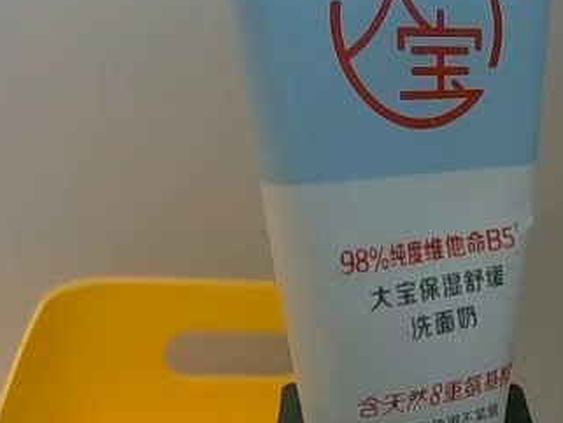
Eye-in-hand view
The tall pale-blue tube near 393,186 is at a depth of 0.14 meters.
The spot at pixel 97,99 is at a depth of 0.37 meters.
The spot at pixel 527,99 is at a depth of 0.14 meters.
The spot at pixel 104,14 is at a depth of 0.36 meters.
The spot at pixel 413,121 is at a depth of 0.14 meters.
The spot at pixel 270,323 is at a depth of 0.39 meters.
